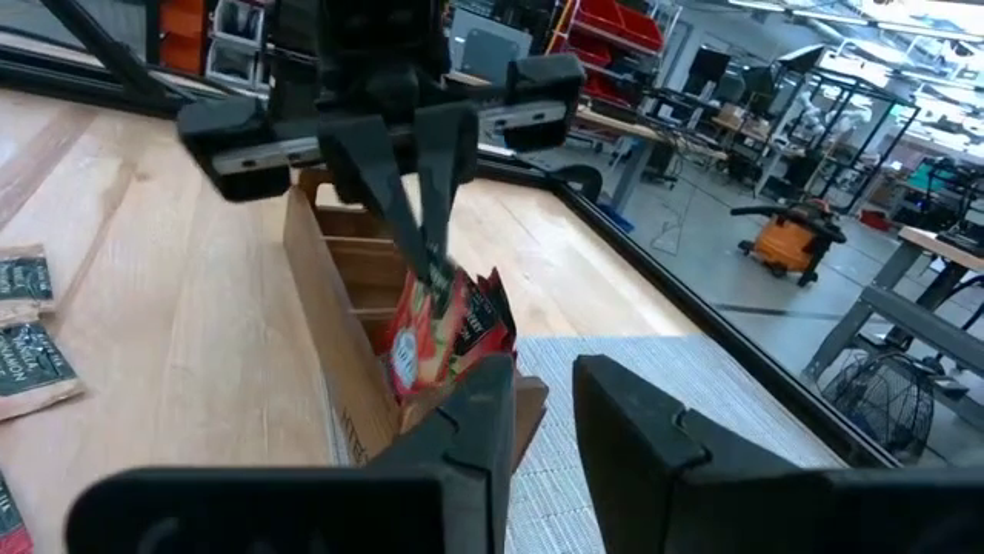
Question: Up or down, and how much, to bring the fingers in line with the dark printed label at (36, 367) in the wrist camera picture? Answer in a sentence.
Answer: Aligning the fingers with the dark printed label at (36, 367), as seen in the wrist camera, takes a vertical move of 2.2 in down.

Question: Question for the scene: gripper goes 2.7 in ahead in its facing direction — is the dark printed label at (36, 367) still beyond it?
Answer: yes

